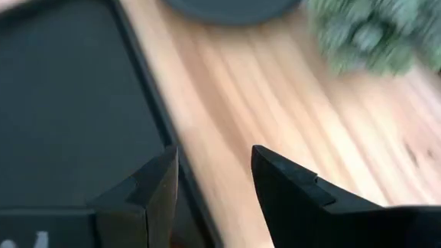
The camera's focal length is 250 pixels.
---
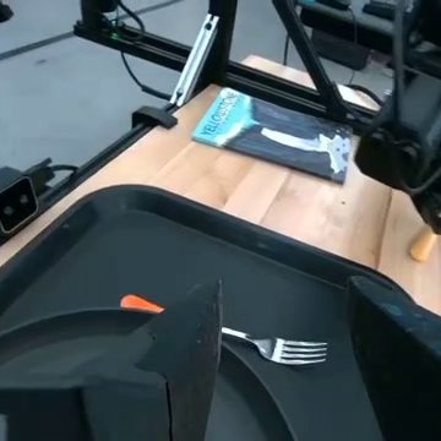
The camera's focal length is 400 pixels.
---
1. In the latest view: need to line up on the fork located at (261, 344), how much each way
3 mm to the left, 154 mm down
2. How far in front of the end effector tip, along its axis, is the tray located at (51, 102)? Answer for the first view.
212 mm
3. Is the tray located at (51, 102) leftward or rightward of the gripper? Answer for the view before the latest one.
left
